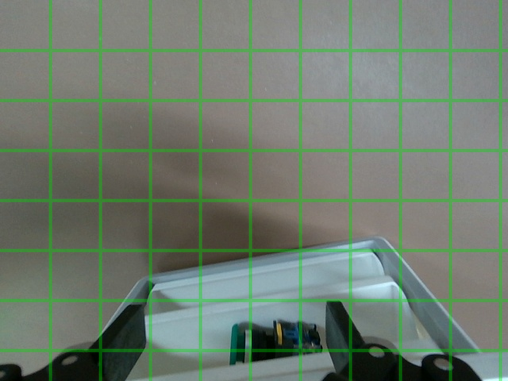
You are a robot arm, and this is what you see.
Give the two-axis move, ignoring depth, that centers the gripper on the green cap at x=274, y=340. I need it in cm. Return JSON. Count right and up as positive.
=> {"right_cm": 2.5, "up_cm": -6.9}
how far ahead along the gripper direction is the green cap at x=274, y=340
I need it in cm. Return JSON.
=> {"result_cm": 8.7}
